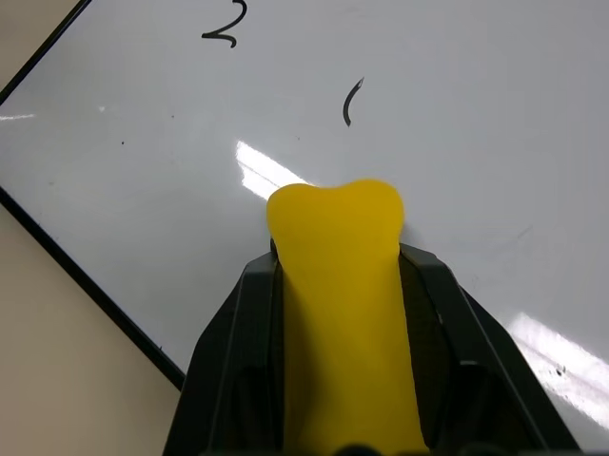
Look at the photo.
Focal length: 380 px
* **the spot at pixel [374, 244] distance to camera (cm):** 9
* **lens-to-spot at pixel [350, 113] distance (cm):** 15
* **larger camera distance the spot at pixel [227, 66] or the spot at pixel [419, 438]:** spot at pixel [227, 66]
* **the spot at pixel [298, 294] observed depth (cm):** 9
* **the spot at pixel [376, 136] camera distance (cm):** 15
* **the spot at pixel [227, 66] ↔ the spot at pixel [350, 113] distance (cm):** 6
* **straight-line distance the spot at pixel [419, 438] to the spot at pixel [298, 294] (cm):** 4
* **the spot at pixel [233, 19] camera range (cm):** 18
